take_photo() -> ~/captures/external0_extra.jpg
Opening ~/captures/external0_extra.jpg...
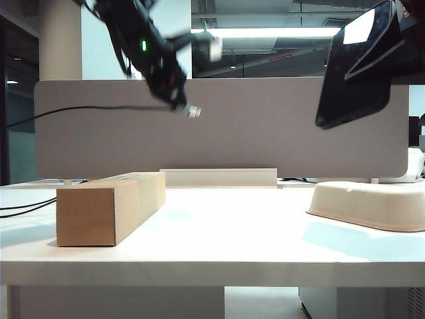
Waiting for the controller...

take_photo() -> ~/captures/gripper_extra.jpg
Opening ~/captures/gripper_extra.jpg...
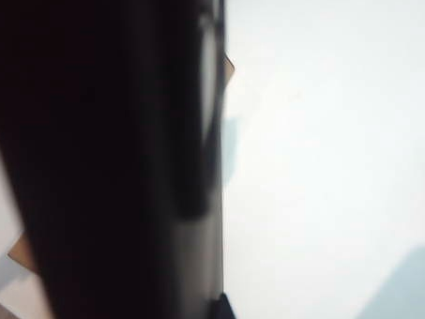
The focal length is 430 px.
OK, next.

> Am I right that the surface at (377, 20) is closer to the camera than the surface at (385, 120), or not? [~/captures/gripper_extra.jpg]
No.
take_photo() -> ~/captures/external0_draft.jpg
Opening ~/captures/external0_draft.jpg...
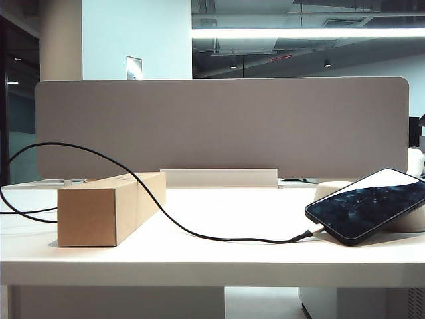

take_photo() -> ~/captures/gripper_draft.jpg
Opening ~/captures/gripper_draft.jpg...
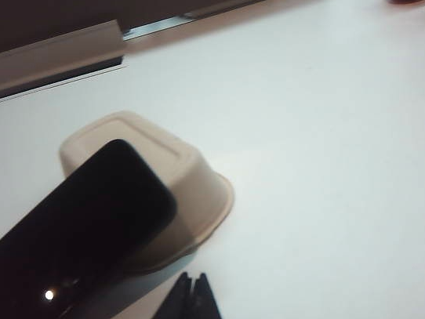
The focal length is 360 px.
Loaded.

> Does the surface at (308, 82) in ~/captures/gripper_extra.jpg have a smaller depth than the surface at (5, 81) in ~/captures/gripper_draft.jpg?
Yes.
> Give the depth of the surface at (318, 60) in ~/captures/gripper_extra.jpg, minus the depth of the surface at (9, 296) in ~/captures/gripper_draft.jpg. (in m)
0.197
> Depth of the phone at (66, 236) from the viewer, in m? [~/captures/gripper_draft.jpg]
0.241
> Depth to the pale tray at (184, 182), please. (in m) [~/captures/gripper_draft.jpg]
0.257
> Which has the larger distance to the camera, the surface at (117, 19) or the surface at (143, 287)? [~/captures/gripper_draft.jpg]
surface at (117, 19)
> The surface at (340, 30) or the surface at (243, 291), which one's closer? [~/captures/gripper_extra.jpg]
surface at (243, 291)
